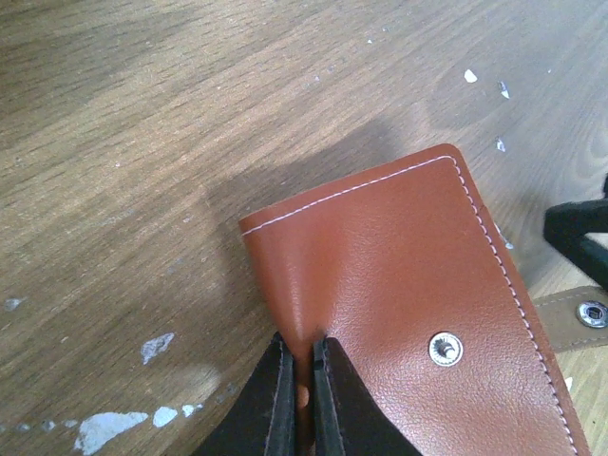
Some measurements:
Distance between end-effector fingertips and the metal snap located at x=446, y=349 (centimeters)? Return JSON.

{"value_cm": 3.6}

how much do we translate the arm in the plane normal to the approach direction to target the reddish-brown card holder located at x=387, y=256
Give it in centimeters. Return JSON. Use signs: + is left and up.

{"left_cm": -2.1, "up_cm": 2.5}

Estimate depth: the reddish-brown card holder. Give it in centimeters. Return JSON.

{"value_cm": 9.5}

